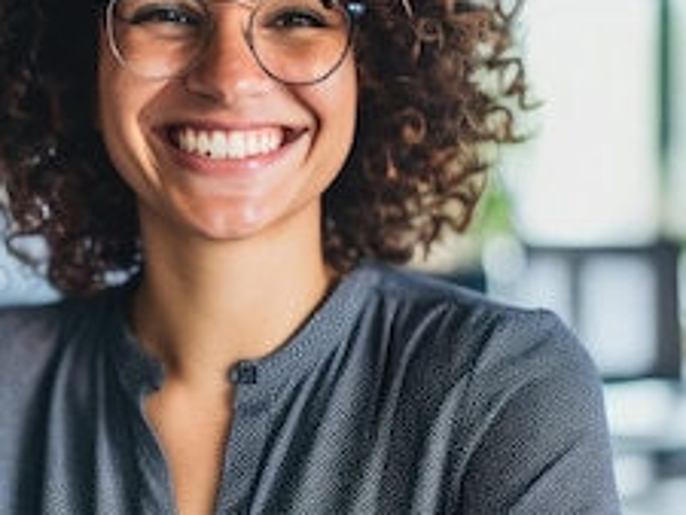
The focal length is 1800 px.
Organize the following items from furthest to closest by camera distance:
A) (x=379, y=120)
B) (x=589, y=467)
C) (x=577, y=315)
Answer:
(x=577, y=315) > (x=379, y=120) > (x=589, y=467)

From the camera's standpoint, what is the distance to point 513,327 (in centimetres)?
155

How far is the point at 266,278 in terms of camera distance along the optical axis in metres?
1.60

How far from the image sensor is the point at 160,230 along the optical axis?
162 cm

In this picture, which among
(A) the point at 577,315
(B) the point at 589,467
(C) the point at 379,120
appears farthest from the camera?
(A) the point at 577,315

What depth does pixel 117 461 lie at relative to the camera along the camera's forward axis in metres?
1.58

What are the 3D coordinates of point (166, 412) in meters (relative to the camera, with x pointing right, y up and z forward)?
(-0.16, -0.14, 1.62)

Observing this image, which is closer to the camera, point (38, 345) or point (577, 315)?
point (38, 345)

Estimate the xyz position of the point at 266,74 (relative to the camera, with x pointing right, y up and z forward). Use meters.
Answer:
(-0.07, 0.16, 1.55)

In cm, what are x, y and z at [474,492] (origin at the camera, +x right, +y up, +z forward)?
(11, -19, 148)

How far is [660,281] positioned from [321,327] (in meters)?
3.75

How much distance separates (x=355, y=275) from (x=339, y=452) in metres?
0.18

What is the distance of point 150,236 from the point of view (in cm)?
164

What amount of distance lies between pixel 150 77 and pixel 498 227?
6836 millimetres

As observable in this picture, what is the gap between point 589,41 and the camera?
28.4ft

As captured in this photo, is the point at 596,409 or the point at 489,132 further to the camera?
the point at 489,132

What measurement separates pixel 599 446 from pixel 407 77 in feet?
1.37

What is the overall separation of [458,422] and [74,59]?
562 millimetres

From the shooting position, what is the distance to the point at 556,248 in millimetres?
5374

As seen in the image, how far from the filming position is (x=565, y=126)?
8771mm

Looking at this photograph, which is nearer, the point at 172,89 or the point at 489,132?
the point at 172,89

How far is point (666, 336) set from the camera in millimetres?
5276

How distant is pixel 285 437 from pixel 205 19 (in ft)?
1.21
